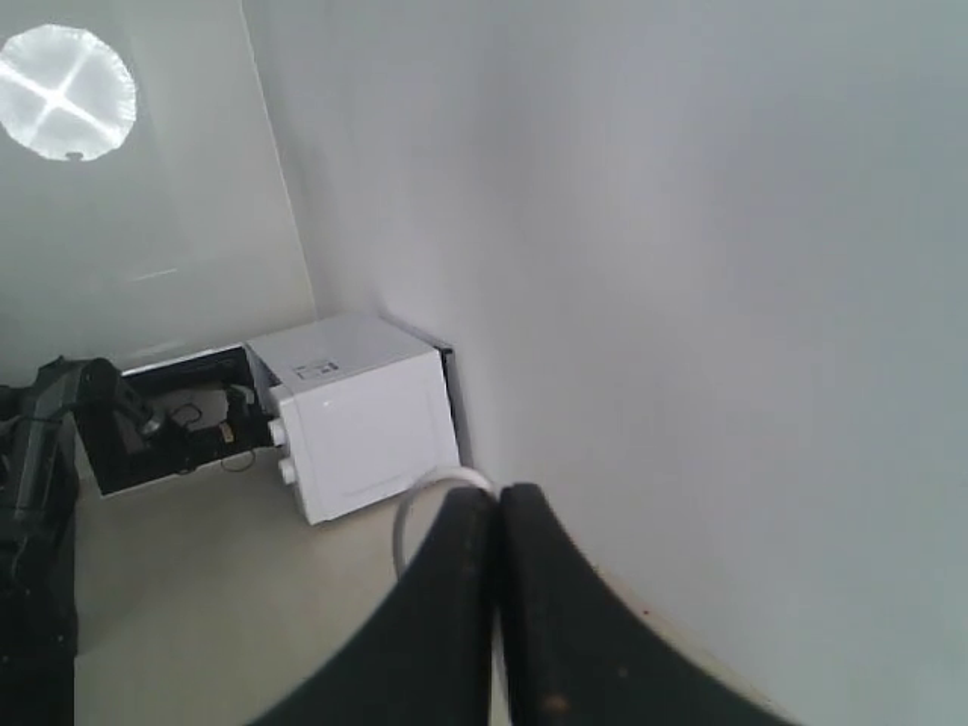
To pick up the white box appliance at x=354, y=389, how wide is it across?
0.31 meters
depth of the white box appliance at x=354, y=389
1.29 meters
